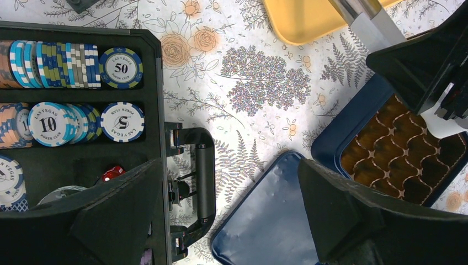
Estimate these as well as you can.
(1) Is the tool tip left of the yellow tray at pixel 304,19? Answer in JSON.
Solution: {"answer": true}
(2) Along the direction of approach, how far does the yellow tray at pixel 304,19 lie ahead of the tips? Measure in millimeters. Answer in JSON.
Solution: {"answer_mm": 242}
